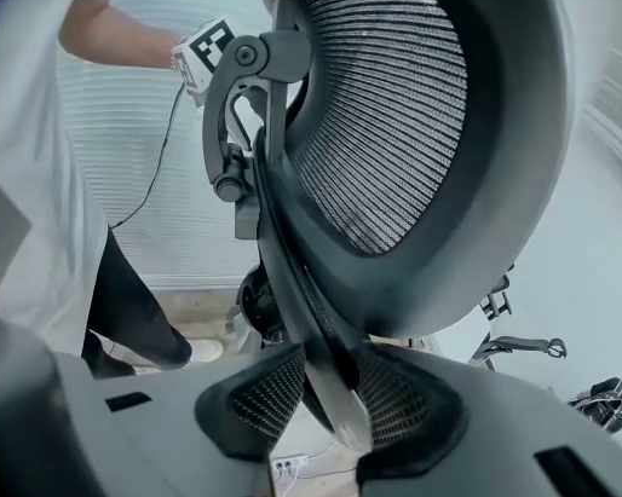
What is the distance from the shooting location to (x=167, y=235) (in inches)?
32.25

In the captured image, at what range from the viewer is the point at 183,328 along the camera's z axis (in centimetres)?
83.3

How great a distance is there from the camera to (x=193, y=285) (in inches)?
38.28

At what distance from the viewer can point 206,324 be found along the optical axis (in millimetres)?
890

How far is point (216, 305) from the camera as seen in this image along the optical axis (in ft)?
3.173

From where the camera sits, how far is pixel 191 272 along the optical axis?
964 mm

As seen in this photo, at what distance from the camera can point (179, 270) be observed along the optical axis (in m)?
0.926

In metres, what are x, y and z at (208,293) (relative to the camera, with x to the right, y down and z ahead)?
(-0.593, 0.252, 0.988)

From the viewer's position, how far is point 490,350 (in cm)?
92.0

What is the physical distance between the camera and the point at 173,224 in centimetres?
81.1
